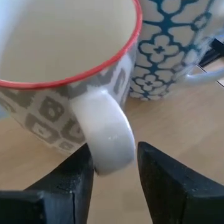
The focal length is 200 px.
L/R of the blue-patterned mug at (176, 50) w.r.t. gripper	Right
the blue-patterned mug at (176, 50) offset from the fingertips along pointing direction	39 mm
